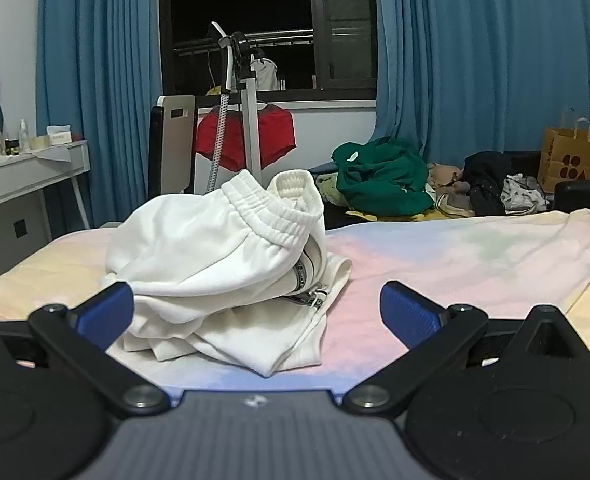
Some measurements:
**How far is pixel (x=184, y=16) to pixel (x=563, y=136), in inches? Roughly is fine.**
roughly 85 in

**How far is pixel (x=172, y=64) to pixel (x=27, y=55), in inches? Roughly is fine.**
roughly 36 in

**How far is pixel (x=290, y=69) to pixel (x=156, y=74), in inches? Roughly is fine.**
roughly 29 in

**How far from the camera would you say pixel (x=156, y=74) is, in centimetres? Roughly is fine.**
181 cm, roughly.

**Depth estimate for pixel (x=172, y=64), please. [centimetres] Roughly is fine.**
Around 198 cm.

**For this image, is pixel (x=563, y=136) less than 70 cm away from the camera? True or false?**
False.

